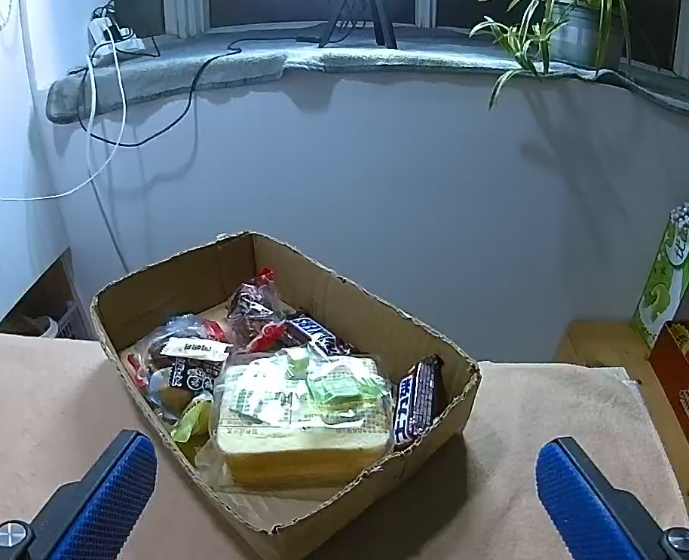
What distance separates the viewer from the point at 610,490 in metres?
0.079

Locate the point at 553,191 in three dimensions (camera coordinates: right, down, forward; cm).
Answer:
(32.8, -14.2, 67.3)

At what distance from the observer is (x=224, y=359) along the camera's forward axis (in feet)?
1.016

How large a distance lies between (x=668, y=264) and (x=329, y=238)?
0.595 metres

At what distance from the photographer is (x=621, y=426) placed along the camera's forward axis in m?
0.291

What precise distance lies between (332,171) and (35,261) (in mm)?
546

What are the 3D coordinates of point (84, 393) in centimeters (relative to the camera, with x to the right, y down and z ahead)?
(-21.1, 9.0, 32.8)

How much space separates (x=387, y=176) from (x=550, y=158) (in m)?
0.253

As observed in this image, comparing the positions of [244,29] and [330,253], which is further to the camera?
[244,29]

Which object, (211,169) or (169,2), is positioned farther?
(169,2)

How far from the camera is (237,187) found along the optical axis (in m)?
0.714

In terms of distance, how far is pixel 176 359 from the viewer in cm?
31.2

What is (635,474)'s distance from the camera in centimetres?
25.6

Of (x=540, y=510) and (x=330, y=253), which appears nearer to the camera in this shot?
(x=540, y=510)

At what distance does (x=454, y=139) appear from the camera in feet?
2.119

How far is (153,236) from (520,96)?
0.642 meters

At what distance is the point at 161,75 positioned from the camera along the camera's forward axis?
2.024 feet
